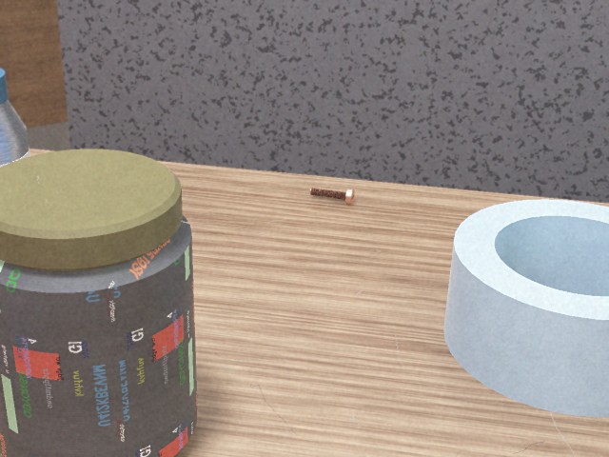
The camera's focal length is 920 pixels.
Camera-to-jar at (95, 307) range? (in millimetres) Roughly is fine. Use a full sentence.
The jar at (95, 307) appears at a camera distance of 299 mm.
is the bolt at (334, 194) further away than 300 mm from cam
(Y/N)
Y
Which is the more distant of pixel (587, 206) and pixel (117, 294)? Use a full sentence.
Between pixel (587, 206) and pixel (117, 294), the greater distance from the camera belongs to pixel (587, 206).
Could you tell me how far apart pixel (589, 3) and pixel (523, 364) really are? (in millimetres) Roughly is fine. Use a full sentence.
Pixel (589, 3) and pixel (523, 364) sit about 559 mm from each other.
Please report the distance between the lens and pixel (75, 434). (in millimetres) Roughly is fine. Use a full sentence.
From where the picture was taken, pixel (75, 434) is about 321 mm away.
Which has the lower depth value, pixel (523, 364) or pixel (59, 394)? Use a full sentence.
Comparing how far pixel (523, 364) and pixel (59, 394) are from the camera, the nearer is pixel (59, 394).
